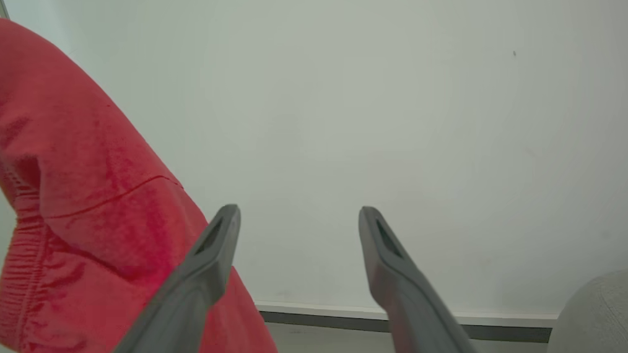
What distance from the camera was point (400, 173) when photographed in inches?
24.61

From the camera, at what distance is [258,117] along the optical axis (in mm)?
682

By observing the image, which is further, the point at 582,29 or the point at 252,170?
the point at 252,170

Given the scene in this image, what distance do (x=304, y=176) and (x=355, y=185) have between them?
4.63 inches

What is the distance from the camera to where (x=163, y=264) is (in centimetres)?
16.2

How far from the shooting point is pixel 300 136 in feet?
2.187

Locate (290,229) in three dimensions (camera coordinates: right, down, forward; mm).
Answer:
(-62, 133, 752)

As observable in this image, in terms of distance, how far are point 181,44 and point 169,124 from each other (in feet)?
0.640

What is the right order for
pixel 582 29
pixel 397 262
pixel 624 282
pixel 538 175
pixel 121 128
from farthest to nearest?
pixel 538 175 → pixel 582 29 → pixel 624 282 → pixel 121 128 → pixel 397 262

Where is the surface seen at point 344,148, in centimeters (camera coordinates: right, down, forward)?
(6.1, -5.9, 64.5)

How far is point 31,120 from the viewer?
143mm

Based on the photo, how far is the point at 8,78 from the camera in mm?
145

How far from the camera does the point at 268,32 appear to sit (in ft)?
2.024

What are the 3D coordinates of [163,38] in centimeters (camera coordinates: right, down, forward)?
(-34.4, -31.6, 69.0)

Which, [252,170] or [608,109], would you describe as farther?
[252,170]

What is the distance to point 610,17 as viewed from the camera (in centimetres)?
45.2

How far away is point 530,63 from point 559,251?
0.356 meters

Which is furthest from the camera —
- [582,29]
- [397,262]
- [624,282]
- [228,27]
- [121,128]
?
[228,27]

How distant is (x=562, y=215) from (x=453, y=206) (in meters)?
0.187

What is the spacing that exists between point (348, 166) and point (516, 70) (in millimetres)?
334

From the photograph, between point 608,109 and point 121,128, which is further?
point 608,109

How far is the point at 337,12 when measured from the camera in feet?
1.860

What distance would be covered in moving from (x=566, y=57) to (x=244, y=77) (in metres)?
0.579
